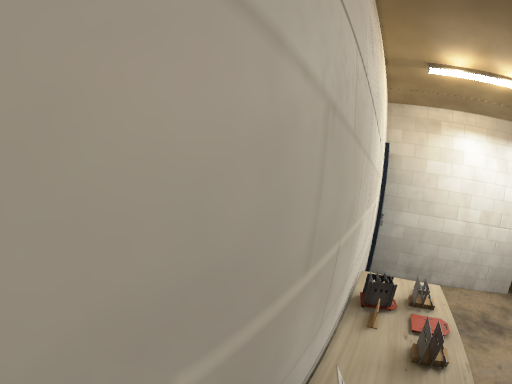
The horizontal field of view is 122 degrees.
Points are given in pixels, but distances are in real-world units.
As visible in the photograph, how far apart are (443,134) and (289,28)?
13.818ft

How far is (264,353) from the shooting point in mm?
216

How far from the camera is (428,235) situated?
3.168m

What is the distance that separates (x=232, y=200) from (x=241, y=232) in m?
0.024

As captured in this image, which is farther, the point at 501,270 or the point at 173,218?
the point at 501,270

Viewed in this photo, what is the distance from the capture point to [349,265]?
0.760 m

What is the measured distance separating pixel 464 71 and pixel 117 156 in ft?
10.139

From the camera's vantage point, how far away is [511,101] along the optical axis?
173.9 centimetres

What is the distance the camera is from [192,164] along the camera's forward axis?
0.104m

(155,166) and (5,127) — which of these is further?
(155,166)

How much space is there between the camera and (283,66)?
0.162 m

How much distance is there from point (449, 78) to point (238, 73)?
10.800 ft

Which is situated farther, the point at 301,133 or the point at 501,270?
the point at 501,270

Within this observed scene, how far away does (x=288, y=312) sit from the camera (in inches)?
10.09

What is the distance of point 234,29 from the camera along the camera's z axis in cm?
11.0

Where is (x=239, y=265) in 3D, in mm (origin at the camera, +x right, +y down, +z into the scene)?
(-11, 47, 149)

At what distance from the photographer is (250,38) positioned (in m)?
0.123

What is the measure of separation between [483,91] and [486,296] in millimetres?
3147

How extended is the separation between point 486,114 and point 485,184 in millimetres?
1147

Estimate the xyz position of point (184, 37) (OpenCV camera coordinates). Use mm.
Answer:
(-31, -66, 85)

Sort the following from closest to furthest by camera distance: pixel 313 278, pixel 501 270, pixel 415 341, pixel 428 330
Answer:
1. pixel 313 278
2. pixel 428 330
3. pixel 415 341
4. pixel 501 270

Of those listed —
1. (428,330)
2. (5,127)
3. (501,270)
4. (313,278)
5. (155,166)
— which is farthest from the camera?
(501,270)

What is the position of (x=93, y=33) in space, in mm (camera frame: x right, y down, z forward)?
(-52, -51, 53)
